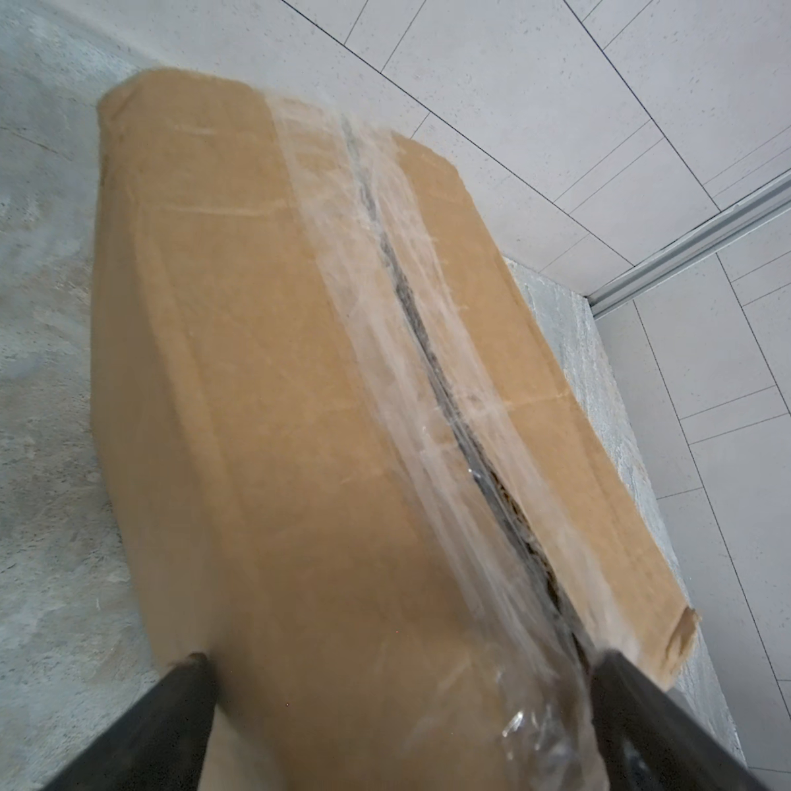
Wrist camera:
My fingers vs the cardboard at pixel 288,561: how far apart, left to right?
Left: 2.0 cm
